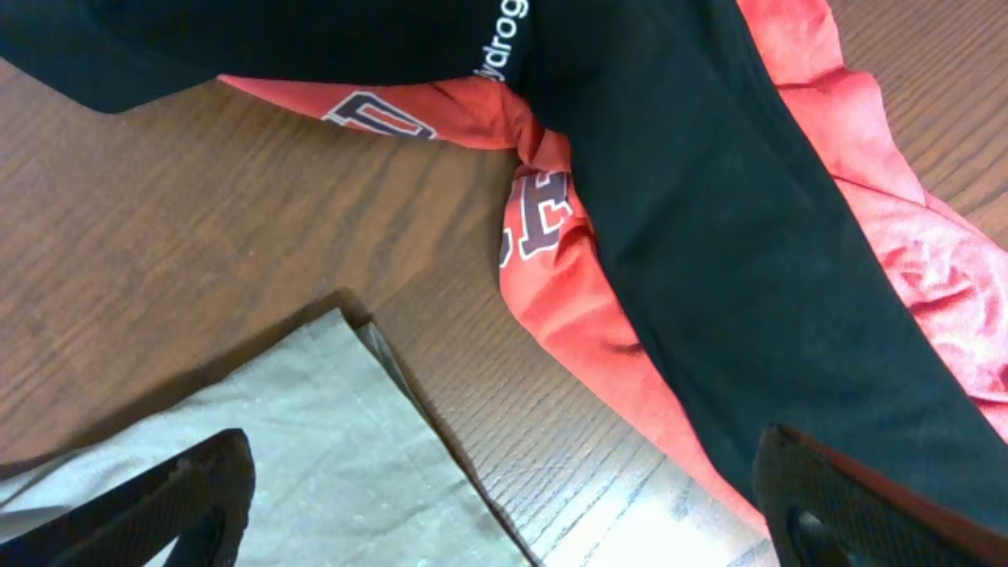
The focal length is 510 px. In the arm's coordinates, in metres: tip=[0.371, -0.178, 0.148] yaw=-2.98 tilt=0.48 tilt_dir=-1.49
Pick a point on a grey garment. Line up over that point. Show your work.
Grey garment: at (366, 501)
Spot straight below the gripper: (486, 369)
Error right in the image ≈ -0.058 m
Error up in the image ≈ -0.064 m
Image right, in the arm's axes = (cos(yaw), sin(yaw)) = (cos(-2.98), sin(-2.98)) = (-0.987, -0.161)
Image up, in the arm's axes = (-sin(yaw), cos(yaw)) = (0.161, -0.987)
Move = error right * image right + error up * image up = -0.058 * (-0.987, -0.161) + (-0.064) * (0.161, -0.987) = (0.047, 0.073) m
New position = tip + move = (0.371, -0.178) + (0.047, 0.073) = (0.418, -0.105) m
Distance to move = sqrt(0.047^2 + 0.073^2) = 0.087 m
Lined up before the move (within 0.02 m)? 0.087 >= 0.02, so no
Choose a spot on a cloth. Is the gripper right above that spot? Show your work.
Cloth: at (942, 260)
Spot straight below the gripper: (486, 369)
Error right in the image ≈ 0.224 m
Error up in the image ≈ 0.056 m
Image right, in the arm's axes = (cos(yaw), sin(yaw)) = (cos(-2.98), sin(-2.98)) = (-0.987, -0.161)
Image up, in the arm's axes = (-sin(yaw), cos(yaw)) = (0.161, -0.987)
Move = error right * image right + error up * image up = 0.224 * (-0.987, -0.161) + 0.056 * (0.161, -0.987) = (-0.212, -0.091) m
New position = tip + move = (0.371, -0.178) + (-0.212, -0.091) = (0.159, -0.269) m
Distance to move = sqrt((-0.212)^2 + (-0.091)^2) = 0.231 m
Lined up (within 0.02 m)? 0.231 >= 0.02, so no
